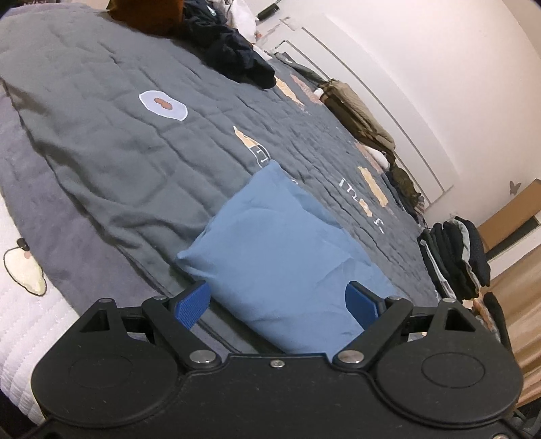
> Depth reading at the spot at (x=301, y=261)? Measure in centimeters. Number only.
24.7
> Depth reading at the spot at (x=474, y=232)? Measure in centimeters. Number only.
84.9
> Depth reading at the spot at (x=140, y=294)? Measure in centimeters. Number only.
16.0
